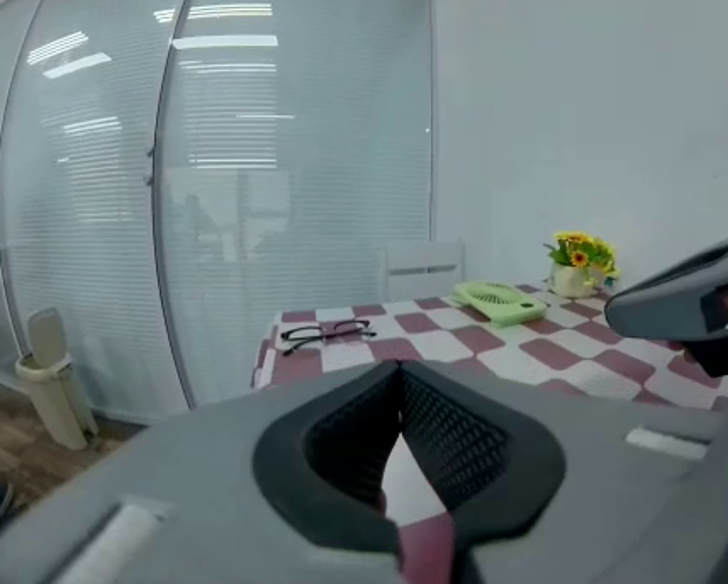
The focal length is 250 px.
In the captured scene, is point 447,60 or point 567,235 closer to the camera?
point 567,235

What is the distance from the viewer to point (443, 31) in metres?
0.718

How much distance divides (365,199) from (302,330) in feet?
2.155

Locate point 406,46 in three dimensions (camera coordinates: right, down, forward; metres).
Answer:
(0.145, -0.995, 0.742)

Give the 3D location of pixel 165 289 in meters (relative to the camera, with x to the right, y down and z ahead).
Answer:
(-0.767, 0.019, 0.894)

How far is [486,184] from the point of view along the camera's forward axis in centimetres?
93.4

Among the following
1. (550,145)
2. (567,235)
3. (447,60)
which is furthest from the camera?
(447,60)

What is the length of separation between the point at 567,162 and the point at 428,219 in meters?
0.561

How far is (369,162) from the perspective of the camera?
87.8 centimetres

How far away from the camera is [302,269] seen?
96.2 cm

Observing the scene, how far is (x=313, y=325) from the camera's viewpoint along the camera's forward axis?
0.449 metres

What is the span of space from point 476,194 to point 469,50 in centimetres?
69.2

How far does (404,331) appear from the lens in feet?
1.370

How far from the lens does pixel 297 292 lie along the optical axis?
0.986 metres

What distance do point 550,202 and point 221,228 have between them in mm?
1133

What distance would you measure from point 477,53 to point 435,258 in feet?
3.334

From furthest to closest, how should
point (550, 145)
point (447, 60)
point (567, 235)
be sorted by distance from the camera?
point (447, 60), point (550, 145), point (567, 235)

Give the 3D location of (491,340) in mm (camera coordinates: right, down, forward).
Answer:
(192, 80, 368)

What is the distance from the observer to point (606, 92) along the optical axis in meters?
0.361

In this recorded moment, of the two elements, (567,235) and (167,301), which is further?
(167,301)

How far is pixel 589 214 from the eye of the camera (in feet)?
1.713

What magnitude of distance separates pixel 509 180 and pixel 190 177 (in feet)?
3.881

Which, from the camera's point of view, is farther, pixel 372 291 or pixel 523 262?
pixel 372 291
